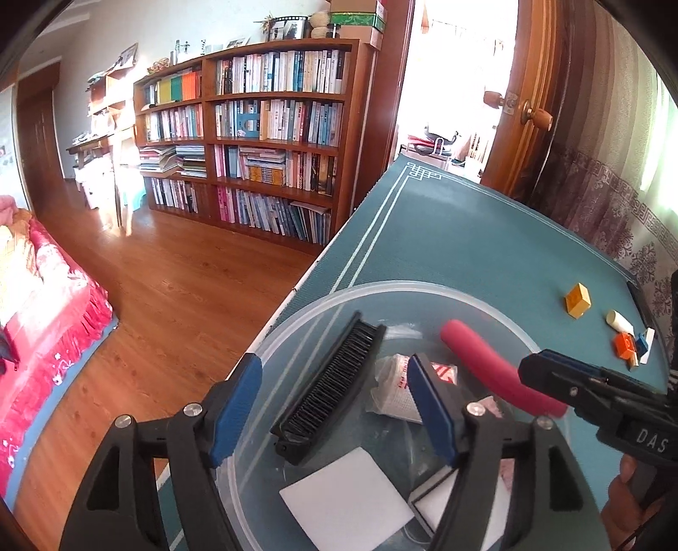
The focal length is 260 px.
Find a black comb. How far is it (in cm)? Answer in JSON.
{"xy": [331, 390], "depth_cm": 14.1}
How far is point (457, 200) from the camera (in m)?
0.377
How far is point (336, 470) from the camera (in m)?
0.098
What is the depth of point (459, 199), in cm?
38.3
